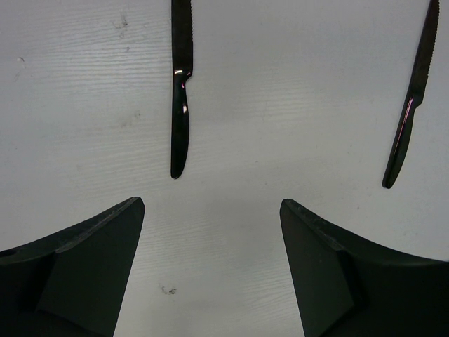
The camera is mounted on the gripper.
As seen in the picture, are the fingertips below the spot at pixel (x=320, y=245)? No.
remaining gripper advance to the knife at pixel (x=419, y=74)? About 19.4 centimeters.
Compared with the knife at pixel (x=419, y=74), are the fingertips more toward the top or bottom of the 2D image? Bottom.
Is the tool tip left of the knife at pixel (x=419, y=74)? Yes.
